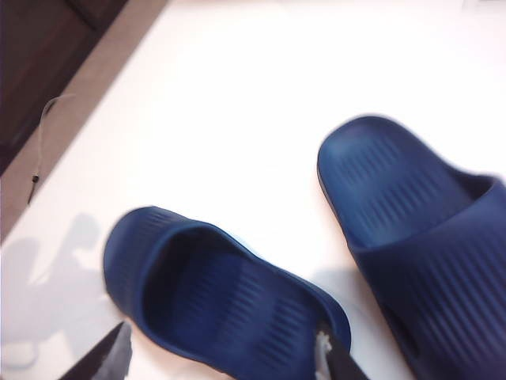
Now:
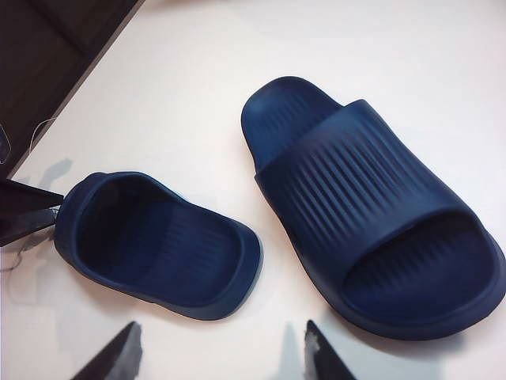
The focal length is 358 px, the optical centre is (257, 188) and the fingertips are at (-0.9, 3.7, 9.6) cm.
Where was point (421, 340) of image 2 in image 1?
out of view
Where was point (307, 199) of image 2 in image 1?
[438, 306]
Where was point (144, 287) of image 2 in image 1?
[214, 359]
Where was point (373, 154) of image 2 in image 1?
out of view
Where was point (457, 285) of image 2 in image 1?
out of view
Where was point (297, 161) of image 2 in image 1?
[426, 256]
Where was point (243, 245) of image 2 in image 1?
[334, 325]
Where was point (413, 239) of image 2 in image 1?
out of view
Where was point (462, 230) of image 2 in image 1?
out of view
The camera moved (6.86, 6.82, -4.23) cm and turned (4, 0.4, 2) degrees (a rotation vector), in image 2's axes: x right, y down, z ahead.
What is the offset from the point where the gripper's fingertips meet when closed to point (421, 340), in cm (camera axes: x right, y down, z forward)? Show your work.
Match in image 1: out of view, so can't triangulate
Estimated depth ≈ 21.0 cm
Right of the camera ≈ 9.5 cm
Down from the camera ≈ 8.8 cm
Offset = (right, down, depth) − fingertips = (9.5, 8.8, 21.0) − (-0.9, 3.7, 9.6) = (10.4, 5.1, 11.4) cm
Is that point where the fingertips would close? no
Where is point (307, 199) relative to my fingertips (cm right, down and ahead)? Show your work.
Match in image 1: (438, 306)
Lens distortion: small
Without the rotation = (438, 306) rotated by (-4, -0.4, -2) degrees = (444, 327)
Disparity in x = 444 − 307 = 137 px
Pixels from centre = 444 − 257 = 187 px
Depth = (focal length × move right − pixels from centre × move ahead) ÷ disparity = (358 × 6.86 − 187 × (-4.23)) ÷ 137 = (2455.88 − (-791.01)) ÷ 137 = 3246.89 ÷ 137 = 23.7 cm
Right of the camera = (x − centre x) × depth ÷ focal length = (307 − 257) × 23.7 ÷ 358 = 3.3 cm
Down from the camera = (y − centre y) × depth ÷ focal length = (199 − 188) × 23.7 ÷ 358 = 0.7 cm
Offset = (right, down, depth) − fingertips = (3.3, 0.7, 23.7) − (-0.9, 3.7, 9.6) = (4.2, -3.0, 14.1) cm
Is that point where the fingertips would close? no
